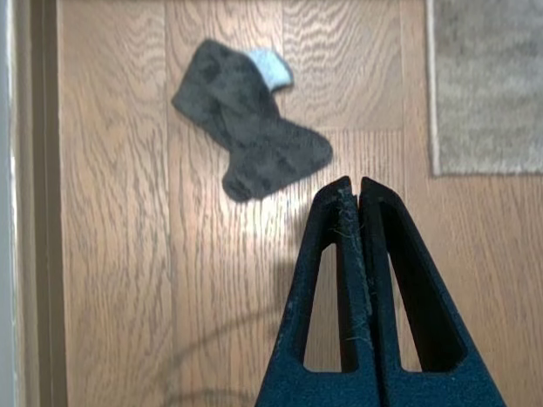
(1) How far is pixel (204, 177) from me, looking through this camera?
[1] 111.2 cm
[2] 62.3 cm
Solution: 2
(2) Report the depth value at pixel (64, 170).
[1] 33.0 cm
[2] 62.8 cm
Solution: 2
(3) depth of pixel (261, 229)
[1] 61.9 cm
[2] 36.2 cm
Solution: 1
